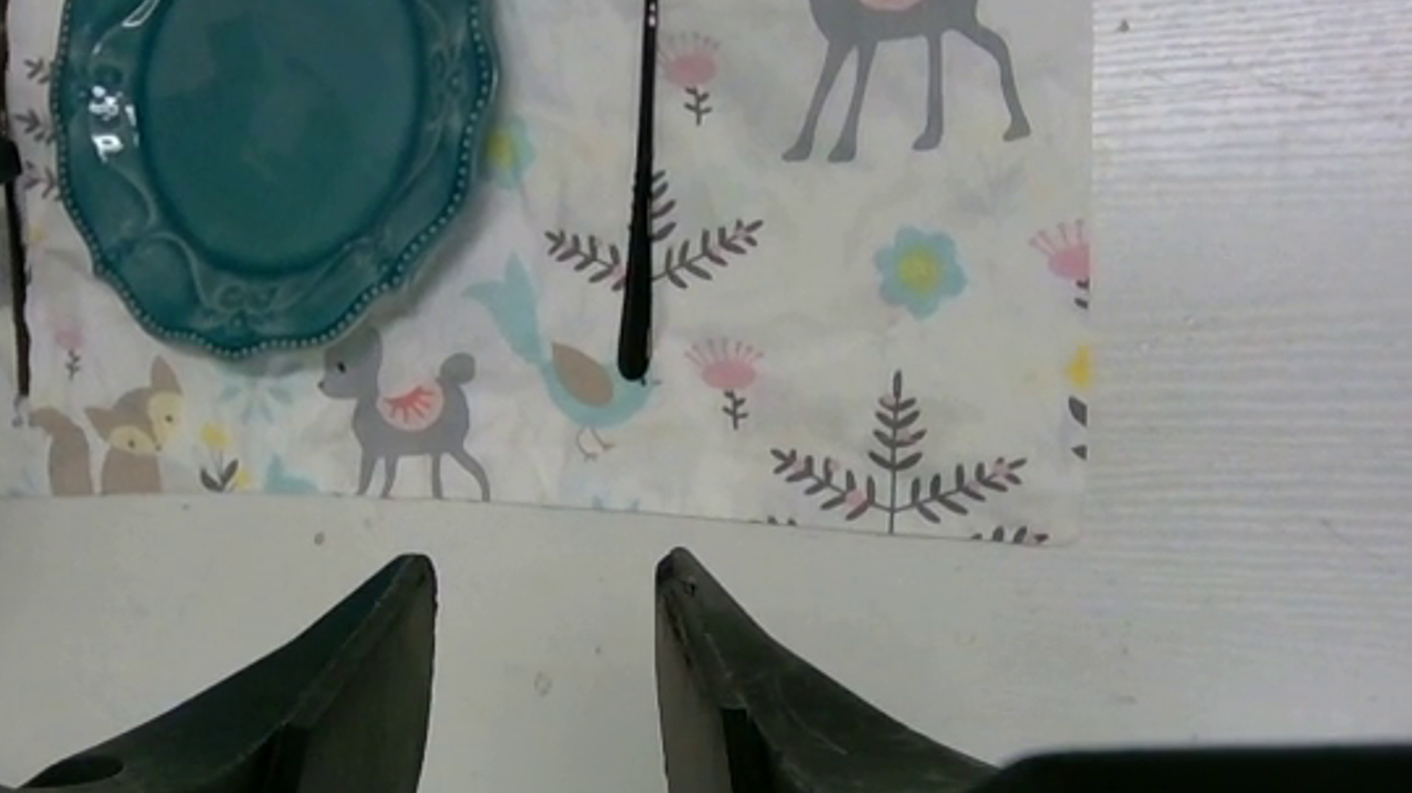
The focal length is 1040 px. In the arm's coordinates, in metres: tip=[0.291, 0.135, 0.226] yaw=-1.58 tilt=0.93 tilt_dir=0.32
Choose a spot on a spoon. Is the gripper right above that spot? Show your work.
Spoon: at (643, 142)
Where the gripper would land: (818, 488)
Error right in the image ≈ -0.055 m
Error up in the image ≈ 0.115 m
Image right, in the arm's axes = (cos(yaw), sin(yaw)) = (cos(-1.58), sin(-1.58)) = (-0.009, -1.000)
Image up, in the arm's axes = (-sin(yaw), cos(yaw)) = (1.000, -0.009)
Move = error right * image right + error up * image up = -0.055 * (-0.009, -1.000) + 0.115 * (1.000, -0.009) = (0.115, 0.054) m
New position = tip + move = (0.291, 0.135) + (0.115, 0.054) = (0.406, 0.189) m
Distance to move = sqrt(0.115^2 + 0.054^2) = 0.127 m
Lined up (within 0.02 m)? 0.127 >= 0.02, so no
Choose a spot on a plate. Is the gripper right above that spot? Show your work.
Plate: at (273, 77)
Where the gripper would land: (818, 488)
Error right in the image ≈ -0.203 m
Error up in the image ≈ 0.157 m
Image right, in the arm's axes = (cos(yaw), sin(yaw)) = (cos(-1.58), sin(-1.58)) = (-0.009, -1.000)
Image up, in the arm's axes = (-sin(yaw), cos(yaw)) = (1.000, -0.009)
Move = error right * image right + error up * image up = -0.203 * (-0.009, -1.000) + 0.157 * (1.000, -0.009) = (0.159, 0.202) m
New position = tip + move = (0.291, 0.135) + (0.159, 0.202) = (0.450, 0.337) m
Distance to move = sqrt(0.159^2 + 0.202^2) = 0.257 m
Lined up (within 0.02 m)? 0.257 >= 0.02, so no
